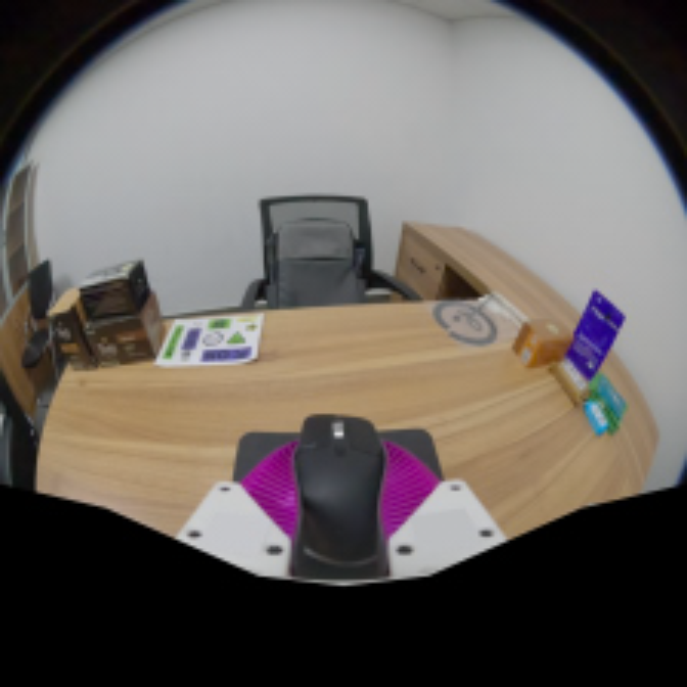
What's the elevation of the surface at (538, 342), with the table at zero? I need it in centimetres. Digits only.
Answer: 6.7
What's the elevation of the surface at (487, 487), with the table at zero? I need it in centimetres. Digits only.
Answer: 0.0
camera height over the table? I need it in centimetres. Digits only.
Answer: 30.8
